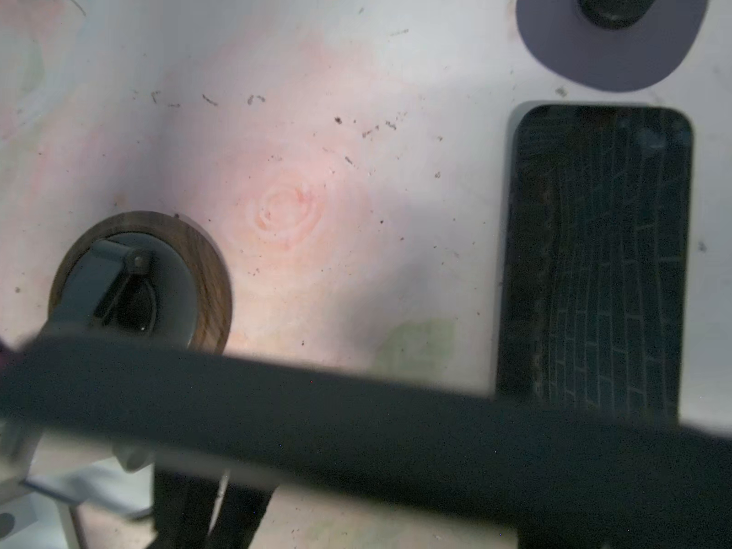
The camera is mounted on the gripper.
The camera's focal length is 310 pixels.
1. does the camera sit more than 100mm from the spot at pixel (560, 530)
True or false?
False
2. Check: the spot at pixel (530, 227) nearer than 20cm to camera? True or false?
True
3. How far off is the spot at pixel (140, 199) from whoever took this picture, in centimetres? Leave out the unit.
16.2
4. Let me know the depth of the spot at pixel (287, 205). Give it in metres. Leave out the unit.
0.156
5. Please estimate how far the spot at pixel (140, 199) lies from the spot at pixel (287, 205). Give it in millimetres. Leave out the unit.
81
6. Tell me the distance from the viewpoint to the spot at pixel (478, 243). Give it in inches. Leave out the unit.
5.8
